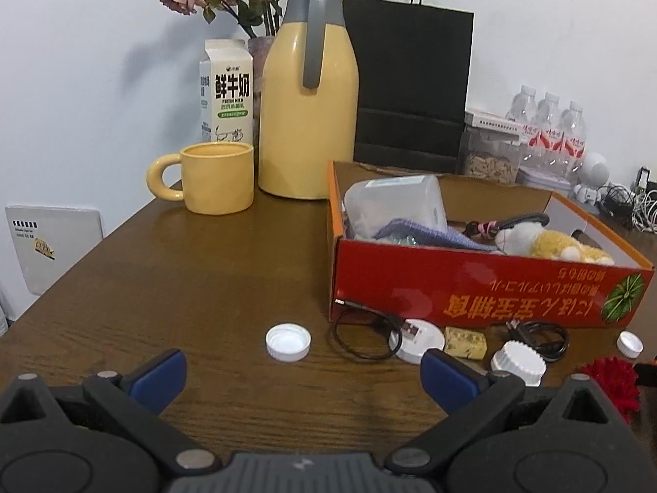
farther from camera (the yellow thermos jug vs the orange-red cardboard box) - The yellow thermos jug.
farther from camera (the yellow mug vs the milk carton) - The milk carton.
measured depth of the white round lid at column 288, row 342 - 240 millimeters.
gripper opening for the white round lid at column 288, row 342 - 30 millimeters.
